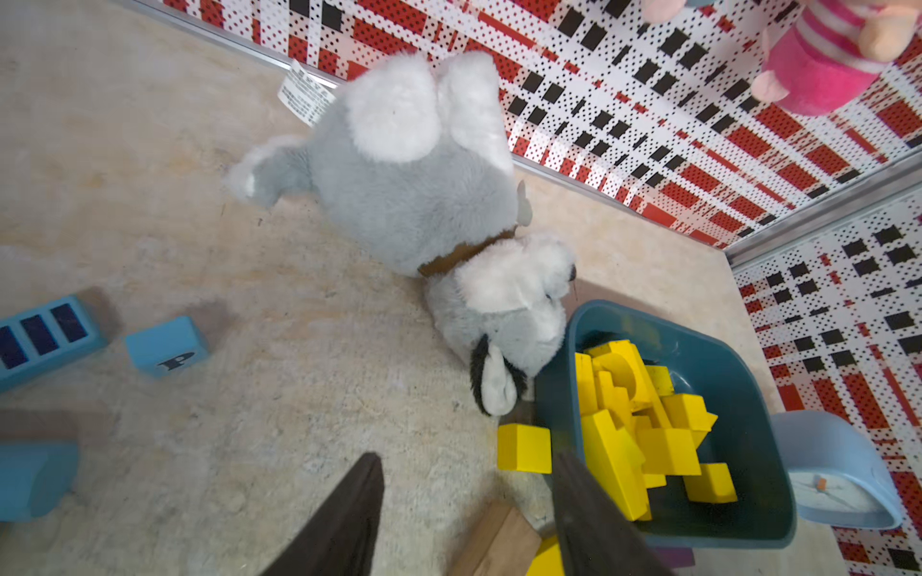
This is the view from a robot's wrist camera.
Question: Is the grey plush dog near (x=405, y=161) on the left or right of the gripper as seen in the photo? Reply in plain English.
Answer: To bring the tool in line with the grey plush dog near (x=405, y=161), nudge it left.

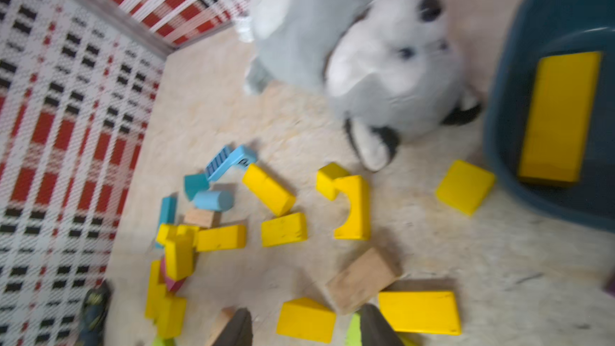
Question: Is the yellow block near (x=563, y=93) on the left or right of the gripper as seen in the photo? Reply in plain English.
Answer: To bring the tool in line with the yellow block near (x=563, y=93), nudge it right.

